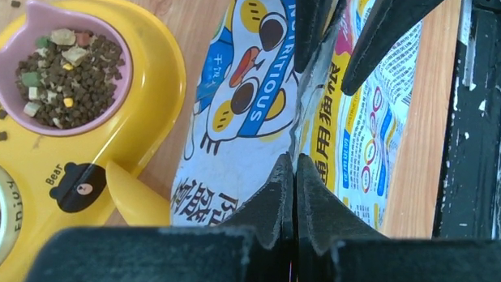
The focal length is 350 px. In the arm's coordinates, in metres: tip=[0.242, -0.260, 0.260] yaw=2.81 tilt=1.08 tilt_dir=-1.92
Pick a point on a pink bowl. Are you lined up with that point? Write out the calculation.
Pink bowl: pixel (48, 18)
Going straight down, the gripper lands at: (286, 178)
Error right in the picture: about -0.245 m
Error up in the picture: about 0.153 m
Picture right, in the arm's axes = (cos(yaw), sin(yaw)) = (cos(2.81), sin(2.81)) = (-0.946, 0.326)
Picture up, in the arm's axes = (-sin(yaw), cos(yaw)) = (-0.326, -0.946)
Move = error right * picture right + error up * picture up = -0.245 * (-0.946, 0.326) + 0.153 * (-0.326, -0.946) = (0.182, -0.225) m
Target = tip + move = (0.242, -0.260) + (0.182, -0.225) = (0.424, -0.485) m
Distance to move = sqrt(0.182^2 + (-0.225)^2) = 0.289 m
Lined up (within 0.02 m)? 0.289 >= 0.02, so no
